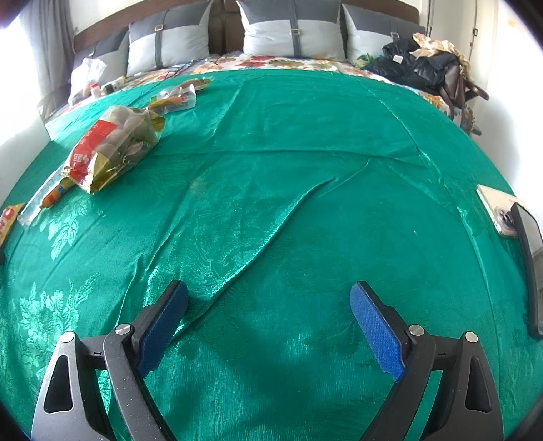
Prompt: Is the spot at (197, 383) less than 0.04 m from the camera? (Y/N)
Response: N

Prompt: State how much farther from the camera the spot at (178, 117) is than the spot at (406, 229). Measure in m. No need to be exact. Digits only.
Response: 0.12

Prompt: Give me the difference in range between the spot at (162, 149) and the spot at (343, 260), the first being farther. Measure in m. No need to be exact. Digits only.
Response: 0.08

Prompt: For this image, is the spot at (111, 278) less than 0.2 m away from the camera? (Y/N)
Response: Y

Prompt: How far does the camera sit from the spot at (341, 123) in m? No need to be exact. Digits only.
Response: 0.24

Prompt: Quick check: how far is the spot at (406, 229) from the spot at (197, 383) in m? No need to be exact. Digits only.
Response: 0.17

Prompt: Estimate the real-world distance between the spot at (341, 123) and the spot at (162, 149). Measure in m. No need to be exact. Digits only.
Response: 0.21

